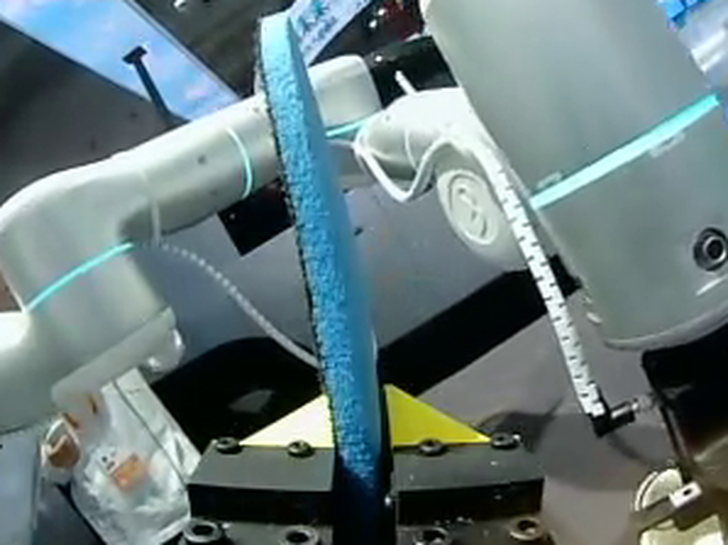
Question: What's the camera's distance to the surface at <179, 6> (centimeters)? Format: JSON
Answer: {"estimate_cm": 578.0}

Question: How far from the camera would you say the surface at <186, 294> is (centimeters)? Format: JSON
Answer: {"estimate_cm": 267.4}

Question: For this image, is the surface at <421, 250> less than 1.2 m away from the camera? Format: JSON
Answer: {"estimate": false}

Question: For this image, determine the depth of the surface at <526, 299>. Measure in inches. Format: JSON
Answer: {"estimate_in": 109.6}

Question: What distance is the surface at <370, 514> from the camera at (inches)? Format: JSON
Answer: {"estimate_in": 3.5}

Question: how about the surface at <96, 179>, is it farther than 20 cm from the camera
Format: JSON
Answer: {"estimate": true}

